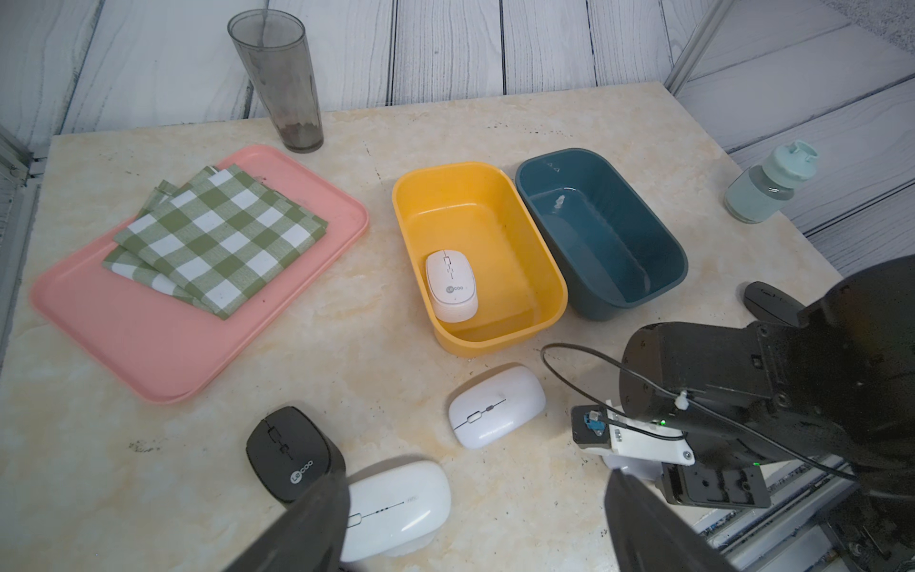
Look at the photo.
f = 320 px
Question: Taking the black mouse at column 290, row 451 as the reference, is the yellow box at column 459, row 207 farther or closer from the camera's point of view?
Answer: farther

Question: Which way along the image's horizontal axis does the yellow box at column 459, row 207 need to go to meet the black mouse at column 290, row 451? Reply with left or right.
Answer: left

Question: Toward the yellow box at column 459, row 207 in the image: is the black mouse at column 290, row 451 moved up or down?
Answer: up

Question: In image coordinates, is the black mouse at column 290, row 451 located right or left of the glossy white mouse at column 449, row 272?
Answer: left

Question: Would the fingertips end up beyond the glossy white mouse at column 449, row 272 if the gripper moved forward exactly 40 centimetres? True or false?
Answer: True.

